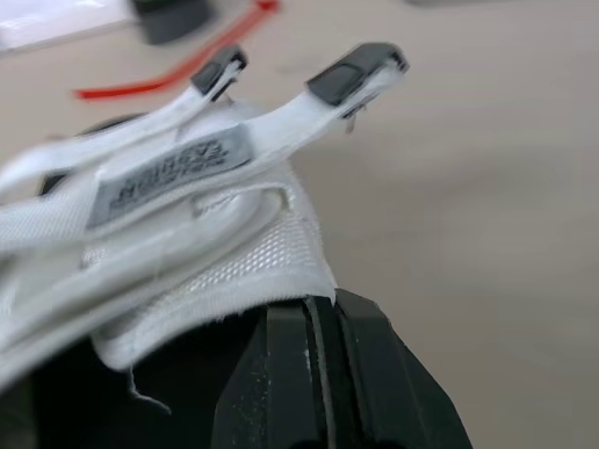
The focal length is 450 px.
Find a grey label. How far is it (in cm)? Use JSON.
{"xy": [217, 153], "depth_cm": 10.8}
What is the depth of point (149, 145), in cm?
13.2
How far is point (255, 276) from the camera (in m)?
0.09
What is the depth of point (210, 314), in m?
0.09
